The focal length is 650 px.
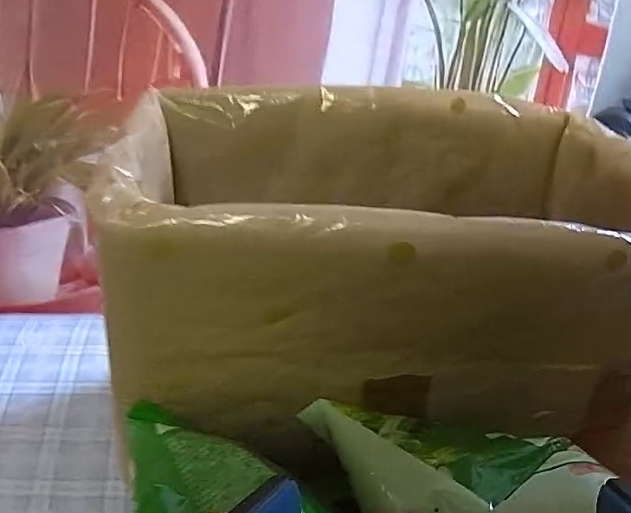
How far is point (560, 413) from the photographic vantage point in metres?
0.283

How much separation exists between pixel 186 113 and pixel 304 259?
0.202 meters

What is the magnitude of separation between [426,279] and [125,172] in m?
0.126

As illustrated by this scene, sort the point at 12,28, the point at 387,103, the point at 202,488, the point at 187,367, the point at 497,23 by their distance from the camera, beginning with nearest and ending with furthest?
the point at 202,488 < the point at 187,367 < the point at 387,103 < the point at 12,28 < the point at 497,23

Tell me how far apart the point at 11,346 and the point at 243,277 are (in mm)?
358

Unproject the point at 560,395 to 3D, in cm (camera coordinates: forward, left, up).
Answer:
(27.7, -11.2, -6.3)

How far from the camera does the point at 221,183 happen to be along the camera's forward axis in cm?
41.6

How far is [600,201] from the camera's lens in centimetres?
37.6

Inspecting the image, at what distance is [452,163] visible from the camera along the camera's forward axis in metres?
0.430

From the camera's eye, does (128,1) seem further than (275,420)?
Yes

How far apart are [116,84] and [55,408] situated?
0.288 metres

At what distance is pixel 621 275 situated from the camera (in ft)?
0.809

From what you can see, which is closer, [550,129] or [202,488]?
[202,488]

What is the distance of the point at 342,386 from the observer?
0.856 ft

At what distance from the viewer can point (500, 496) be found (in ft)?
0.620

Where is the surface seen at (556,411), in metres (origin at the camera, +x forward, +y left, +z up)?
(0.282, -0.112, -0.072)

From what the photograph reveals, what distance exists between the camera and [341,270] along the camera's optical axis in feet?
0.772

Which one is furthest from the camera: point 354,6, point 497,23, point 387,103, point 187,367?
point 497,23

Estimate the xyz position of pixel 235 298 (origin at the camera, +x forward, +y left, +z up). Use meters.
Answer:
(0.238, 0.030, -0.015)

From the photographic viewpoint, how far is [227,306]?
0.783 ft

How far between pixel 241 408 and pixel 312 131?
0.683ft

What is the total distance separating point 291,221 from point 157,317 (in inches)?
2.45

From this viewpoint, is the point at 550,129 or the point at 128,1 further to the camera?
the point at 128,1
